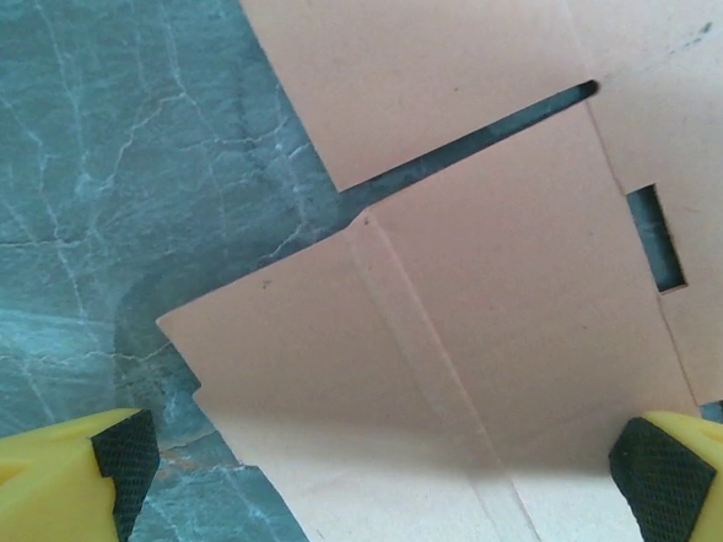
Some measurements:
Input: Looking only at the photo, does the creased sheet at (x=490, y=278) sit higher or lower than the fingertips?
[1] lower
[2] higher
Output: [2]
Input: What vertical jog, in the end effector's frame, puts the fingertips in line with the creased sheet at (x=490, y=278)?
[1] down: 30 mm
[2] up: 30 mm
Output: [2]
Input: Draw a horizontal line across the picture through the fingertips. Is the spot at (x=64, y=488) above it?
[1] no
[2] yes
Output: [1]
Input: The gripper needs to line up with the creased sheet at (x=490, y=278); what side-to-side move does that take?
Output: right: 18 mm
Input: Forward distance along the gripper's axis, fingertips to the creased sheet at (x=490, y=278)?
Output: 8 mm
